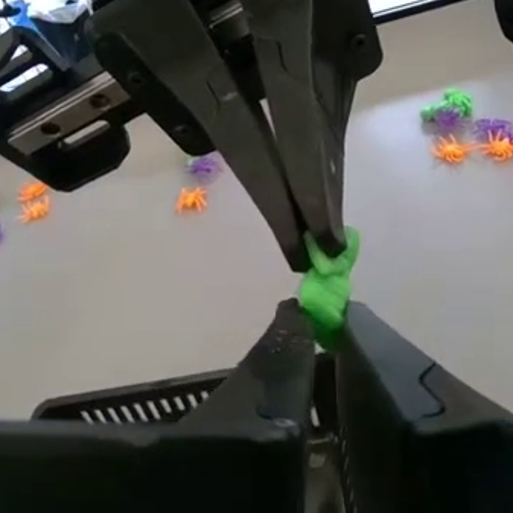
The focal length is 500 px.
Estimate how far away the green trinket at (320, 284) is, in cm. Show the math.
Physical size ≈ 1.1 cm
Edges: (301, 282), (351, 289)
Size in the image = √((351 − 301)² + (289 − 282)²) = 50 px
Distance = focal length × physical size / size in the image = 500 × 1.1 / 50 = 11.0 cm
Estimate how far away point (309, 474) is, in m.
0.24
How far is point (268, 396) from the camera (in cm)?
6.6
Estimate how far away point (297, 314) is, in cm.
9.8
